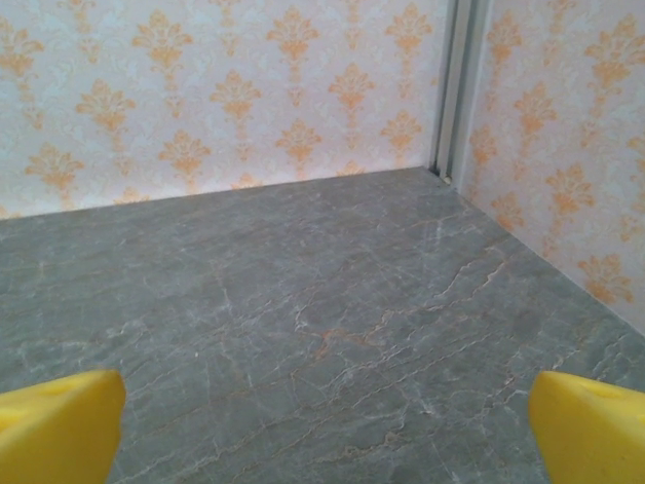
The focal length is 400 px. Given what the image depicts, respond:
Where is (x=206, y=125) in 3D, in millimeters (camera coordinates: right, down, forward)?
(-138, -138, 478)

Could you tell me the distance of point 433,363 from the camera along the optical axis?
25.3cm

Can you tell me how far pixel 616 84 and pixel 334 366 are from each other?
12.78 inches

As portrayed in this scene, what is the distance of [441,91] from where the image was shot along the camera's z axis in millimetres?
526

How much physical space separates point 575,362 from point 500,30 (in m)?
0.369

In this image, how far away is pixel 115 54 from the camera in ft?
1.377

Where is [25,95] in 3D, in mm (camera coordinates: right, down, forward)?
(-309, -153, 416)

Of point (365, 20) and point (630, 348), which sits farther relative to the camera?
point (365, 20)

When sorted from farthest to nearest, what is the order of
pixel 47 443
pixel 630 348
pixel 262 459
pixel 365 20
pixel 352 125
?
pixel 352 125 → pixel 365 20 → pixel 630 348 → pixel 262 459 → pixel 47 443

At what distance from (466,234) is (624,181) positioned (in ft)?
0.442

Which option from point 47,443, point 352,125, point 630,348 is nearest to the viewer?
point 47,443

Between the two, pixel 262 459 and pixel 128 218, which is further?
pixel 128 218

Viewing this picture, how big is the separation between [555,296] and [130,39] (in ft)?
1.540

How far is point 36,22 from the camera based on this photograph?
1.279 feet

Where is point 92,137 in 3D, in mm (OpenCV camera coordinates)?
(-259, -118, 451)

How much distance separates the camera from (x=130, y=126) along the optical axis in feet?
1.498

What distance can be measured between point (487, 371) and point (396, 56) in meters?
0.400

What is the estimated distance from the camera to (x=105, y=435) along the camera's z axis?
0.087 metres

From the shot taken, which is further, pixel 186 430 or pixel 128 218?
pixel 128 218

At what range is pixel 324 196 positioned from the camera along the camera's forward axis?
0.461m

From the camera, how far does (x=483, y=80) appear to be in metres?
0.484

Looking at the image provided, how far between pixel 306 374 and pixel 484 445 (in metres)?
0.105

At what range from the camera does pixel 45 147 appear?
443 millimetres
